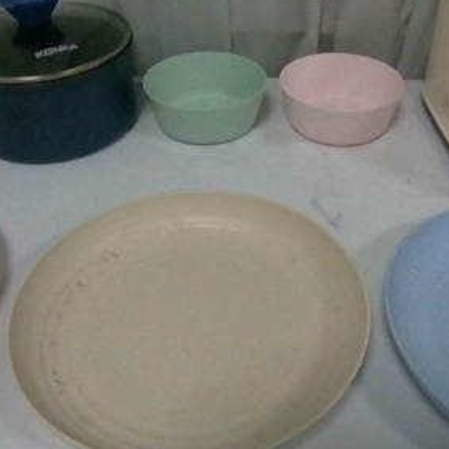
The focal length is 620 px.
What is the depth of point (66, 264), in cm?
44.1
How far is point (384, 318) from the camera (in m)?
0.39
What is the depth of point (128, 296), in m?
0.43
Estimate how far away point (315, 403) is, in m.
0.35
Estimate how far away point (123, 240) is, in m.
0.47
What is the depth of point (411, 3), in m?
0.63
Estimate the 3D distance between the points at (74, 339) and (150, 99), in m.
0.27
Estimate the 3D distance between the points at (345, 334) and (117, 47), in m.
0.33
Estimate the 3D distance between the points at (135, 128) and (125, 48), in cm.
8.2
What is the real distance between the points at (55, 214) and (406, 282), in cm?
28.4
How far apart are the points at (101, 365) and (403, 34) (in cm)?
44.9
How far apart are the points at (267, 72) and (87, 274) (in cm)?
28.3
